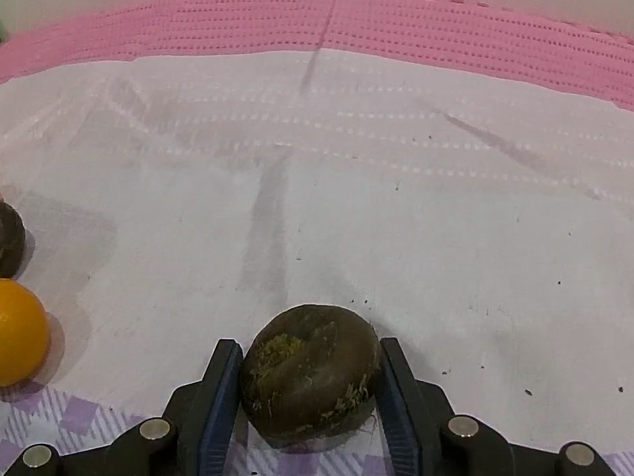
<question>how wide would u say the dark fruit near (310, 370) is
(in millimetres) Tell me briefly.</question>
<answer>Somewhere near 36mm.</answer>
<question>How far back from the lens is the dark fruit near (310, 370)? (in millimetres) Answer in a sentence.</question>
<answer>That's 92mm.</answer>
